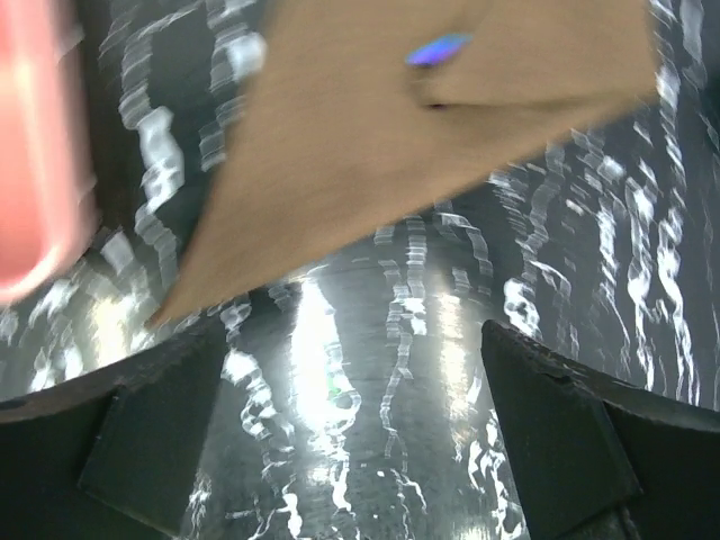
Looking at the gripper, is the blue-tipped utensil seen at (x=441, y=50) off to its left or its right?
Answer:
right
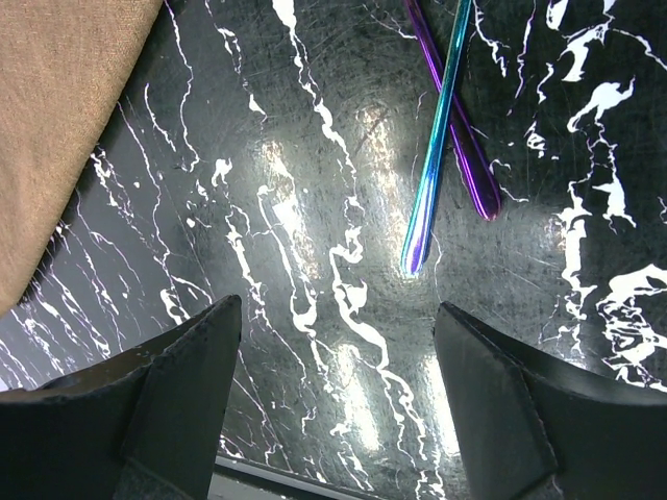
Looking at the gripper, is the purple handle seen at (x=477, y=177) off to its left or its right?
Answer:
right
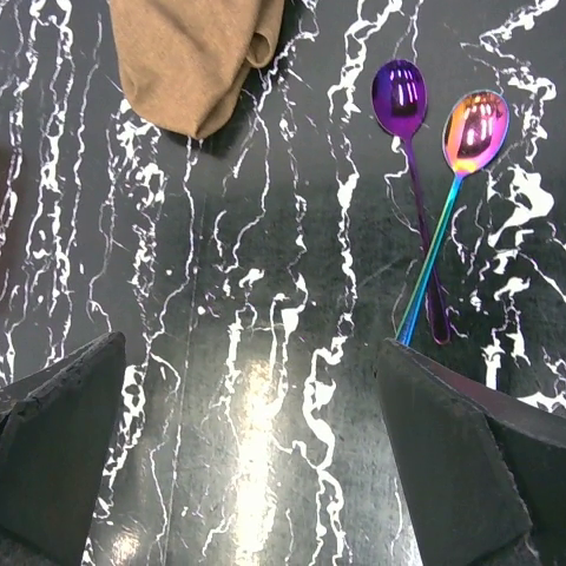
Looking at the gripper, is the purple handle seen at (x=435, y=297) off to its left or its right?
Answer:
right
